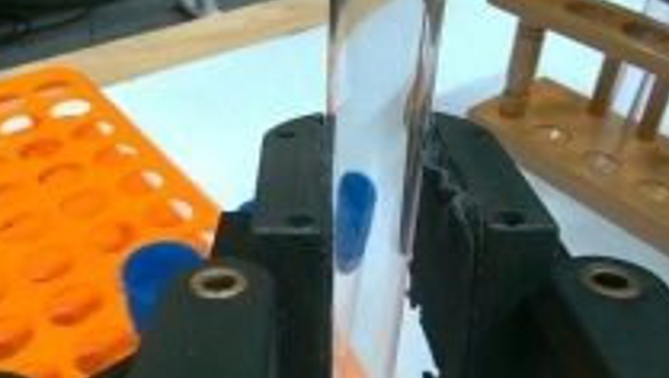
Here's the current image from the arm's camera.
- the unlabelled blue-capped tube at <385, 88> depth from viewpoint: 2.9 in
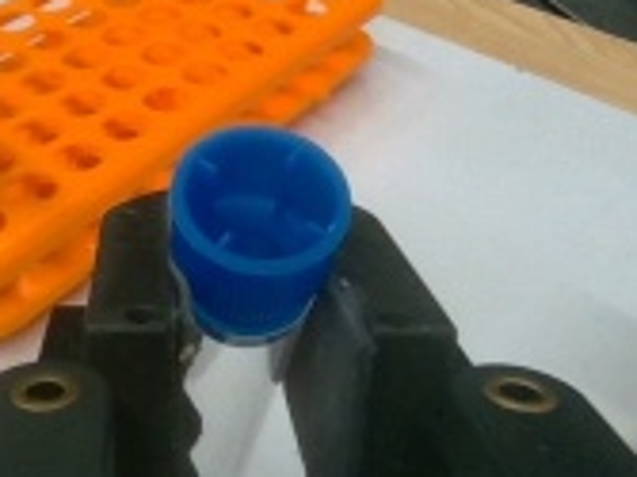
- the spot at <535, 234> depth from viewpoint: 13.4 in
